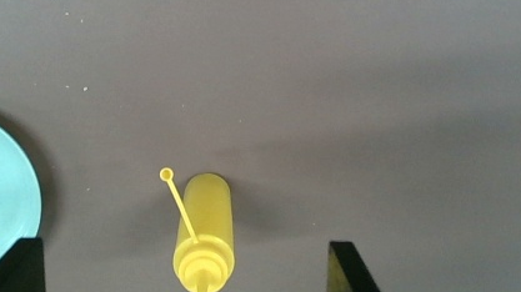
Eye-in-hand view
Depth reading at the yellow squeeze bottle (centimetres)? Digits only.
37.5
